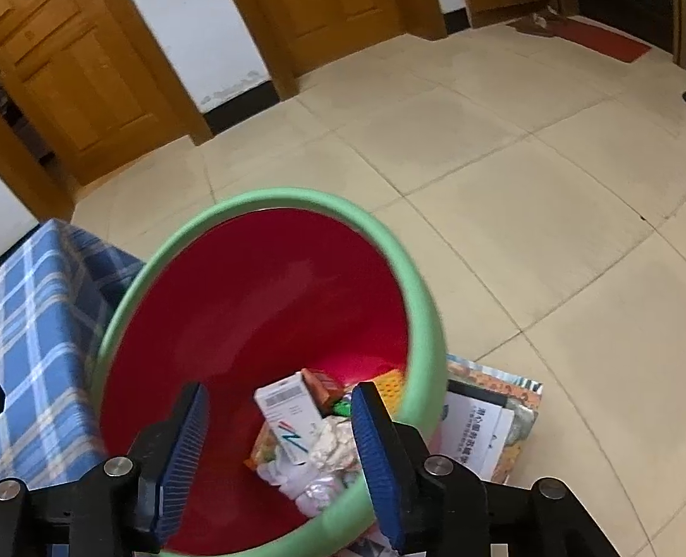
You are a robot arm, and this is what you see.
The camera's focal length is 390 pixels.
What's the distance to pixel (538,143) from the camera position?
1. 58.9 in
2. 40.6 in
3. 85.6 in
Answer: 2
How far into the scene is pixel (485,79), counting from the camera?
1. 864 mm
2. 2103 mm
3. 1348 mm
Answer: 3
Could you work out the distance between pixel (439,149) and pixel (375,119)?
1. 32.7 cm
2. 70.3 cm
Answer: 1
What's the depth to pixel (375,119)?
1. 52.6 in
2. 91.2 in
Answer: 1
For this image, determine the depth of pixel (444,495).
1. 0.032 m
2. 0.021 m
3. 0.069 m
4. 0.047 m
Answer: 3
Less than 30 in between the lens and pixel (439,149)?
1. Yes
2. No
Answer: 2
